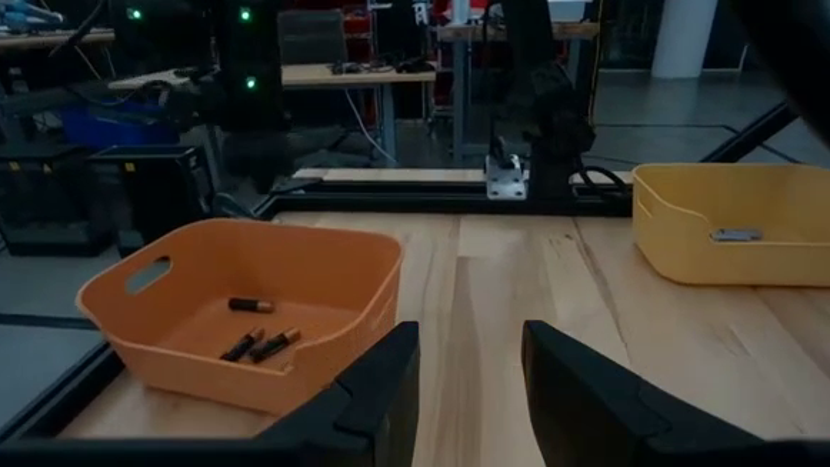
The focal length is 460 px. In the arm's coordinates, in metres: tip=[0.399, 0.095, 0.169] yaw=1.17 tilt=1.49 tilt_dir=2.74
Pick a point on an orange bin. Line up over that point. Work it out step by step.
Orange bin: at (307, 267)
Spot straight below the gripper: below the image
Offset right in the image: about -0.112 m
Offset up in the image: about 0.262 m
Image right, in the arm's axes = (cos(yaw), sin(yaw)) = (cos(1.17), sin(1.17)) = (0.390, 0.921)
Image up, in the arm's axes = (-sin(yaw), cos(yaw)) = (-0.921, 0.390)
Move = offset right * image right + offset up * image up = -0.112 * (0.390, 0.921) + 0.262 * (-0.921, 0.390) = (-0.285, -0.001) m
Target = tip + move = (0.399, 0.095) + (-0.285, -0.001) = (0.114, 0.094) m
Length of the move = sqrt((-0.285)^2 + (-0.001)^2) = 0.285 m
Already lined up (within 0.02 m)? 0.285 >= 0.02, so no
